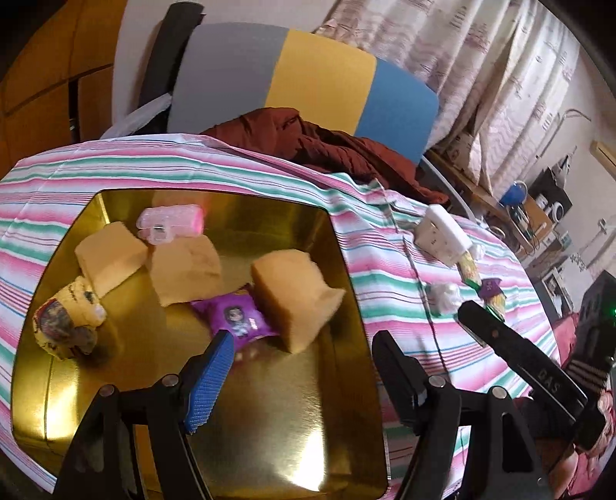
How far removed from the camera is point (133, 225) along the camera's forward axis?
0.733ft

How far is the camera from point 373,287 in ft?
0.897

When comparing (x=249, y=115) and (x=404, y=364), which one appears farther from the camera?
(x=249, y=115)

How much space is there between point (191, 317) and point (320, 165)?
44.5 centimetres

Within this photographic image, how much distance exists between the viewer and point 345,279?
200 mm

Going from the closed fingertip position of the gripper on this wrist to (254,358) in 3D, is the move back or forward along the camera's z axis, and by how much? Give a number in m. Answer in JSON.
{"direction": "forward", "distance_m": 0.054}

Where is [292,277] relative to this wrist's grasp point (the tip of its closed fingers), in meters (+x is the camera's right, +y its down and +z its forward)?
(-0.008, -0.028, 0.059)

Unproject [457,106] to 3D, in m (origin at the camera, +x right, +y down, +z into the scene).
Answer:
(0.811, -0.848, 0.818)

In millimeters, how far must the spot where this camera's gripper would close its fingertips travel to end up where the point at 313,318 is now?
45

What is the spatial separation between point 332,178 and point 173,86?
33.76 inches

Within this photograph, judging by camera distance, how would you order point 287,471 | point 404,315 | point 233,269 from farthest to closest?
point 404,315, point 233,269, point 287,471

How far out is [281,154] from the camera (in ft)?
1.545

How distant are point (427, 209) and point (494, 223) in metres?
1.210

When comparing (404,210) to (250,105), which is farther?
(250,105)

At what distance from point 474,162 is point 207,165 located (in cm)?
128.7

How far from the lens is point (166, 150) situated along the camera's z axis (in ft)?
1.078

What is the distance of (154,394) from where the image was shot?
6.3 cm

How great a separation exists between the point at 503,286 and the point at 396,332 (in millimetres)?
450

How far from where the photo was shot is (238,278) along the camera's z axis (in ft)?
0.749

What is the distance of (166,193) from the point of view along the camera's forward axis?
0.212 m

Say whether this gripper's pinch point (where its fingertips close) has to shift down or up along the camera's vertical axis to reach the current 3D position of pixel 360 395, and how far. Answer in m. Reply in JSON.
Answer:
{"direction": "down", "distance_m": 0.060}

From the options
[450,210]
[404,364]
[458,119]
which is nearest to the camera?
[404,364]

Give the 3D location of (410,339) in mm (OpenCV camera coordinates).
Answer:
(122, 80, 242)

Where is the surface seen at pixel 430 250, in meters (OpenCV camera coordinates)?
(0.226, -0.031, 0.376)

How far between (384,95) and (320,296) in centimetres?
96.8

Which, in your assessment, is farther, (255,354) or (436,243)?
(436,243)

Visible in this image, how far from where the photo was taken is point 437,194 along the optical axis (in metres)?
0.667
